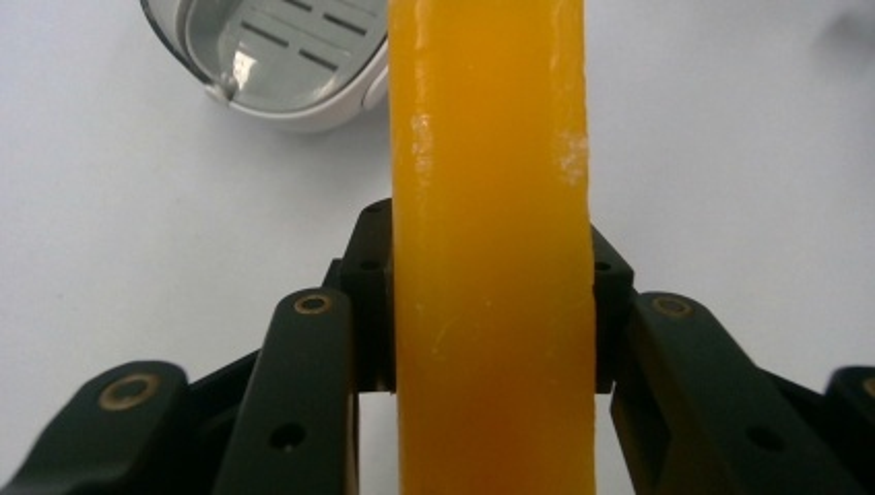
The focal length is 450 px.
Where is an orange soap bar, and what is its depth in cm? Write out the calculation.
Pixel: (490, 149)
Opposite edges: (396, 249), (592, 245)
Apparent span = sqrt((592 - 396)**2 + (249 - 245)**2) = 196 px
True span ~ 3.3 cm
Distance from the camera = focal length * true span / apparent span = 450 * 3.3 / 196 = 7.6 cm
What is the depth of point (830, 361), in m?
0.197
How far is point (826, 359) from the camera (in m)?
0.197
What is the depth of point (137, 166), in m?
0.196
